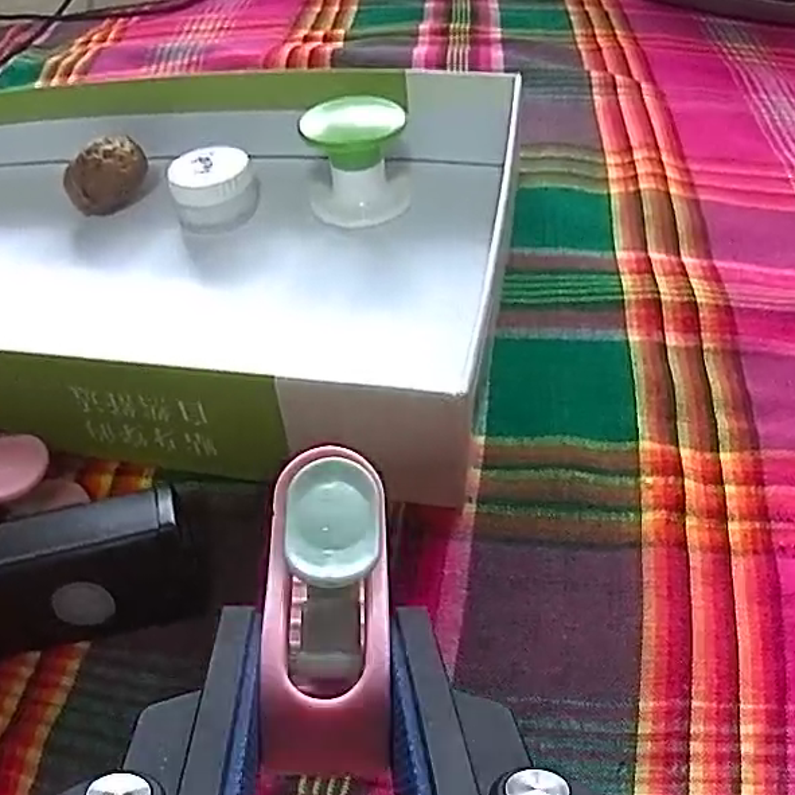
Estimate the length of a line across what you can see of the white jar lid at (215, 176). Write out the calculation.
Real size: about 2.7 cm
Opposite edges: (170, 191), (251, 165)
Size in the image = sqrt((251 - 170)^2 + (191 - 165)^2) = 85 px
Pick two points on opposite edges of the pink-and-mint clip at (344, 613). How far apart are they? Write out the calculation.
Real size: about 1.8 cm
Opposite edges: (262, 613), (389, 613)
Size in the image = 389 - 262 = 127 px
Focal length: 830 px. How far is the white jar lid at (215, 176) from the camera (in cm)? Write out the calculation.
Distance = focal length * real size / size in the image = 830 * 2.7 / 85 = 26.4 cm
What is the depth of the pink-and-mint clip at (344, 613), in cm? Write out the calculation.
Distance = focal length * real size / size in the image = 830 * 1.8 / 127 = 11.8 cm
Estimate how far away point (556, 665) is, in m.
0.151
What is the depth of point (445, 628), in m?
0.160
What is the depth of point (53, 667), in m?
0.165
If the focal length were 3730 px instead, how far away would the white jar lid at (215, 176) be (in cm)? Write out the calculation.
Distance = focal length * real size / size in the image = 3730 * 2.7 / 85 = 118.5 cm
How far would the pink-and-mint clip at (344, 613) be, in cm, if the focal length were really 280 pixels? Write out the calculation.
Distance = focal length * real size / size in the image = 280 * 1.8 / 127 = 4.0 cm
